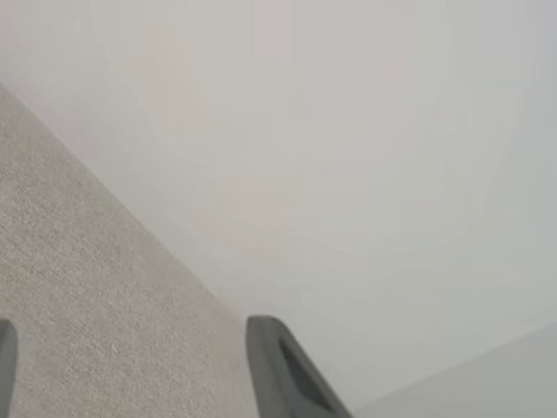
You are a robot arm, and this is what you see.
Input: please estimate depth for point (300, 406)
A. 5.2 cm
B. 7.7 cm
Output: B
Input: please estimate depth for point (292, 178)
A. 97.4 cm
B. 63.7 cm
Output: B
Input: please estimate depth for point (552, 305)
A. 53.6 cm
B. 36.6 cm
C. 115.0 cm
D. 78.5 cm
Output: D
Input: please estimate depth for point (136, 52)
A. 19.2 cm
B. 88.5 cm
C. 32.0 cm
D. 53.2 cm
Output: D
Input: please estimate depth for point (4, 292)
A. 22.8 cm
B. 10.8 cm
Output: A
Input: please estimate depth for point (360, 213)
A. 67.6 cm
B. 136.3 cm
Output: A
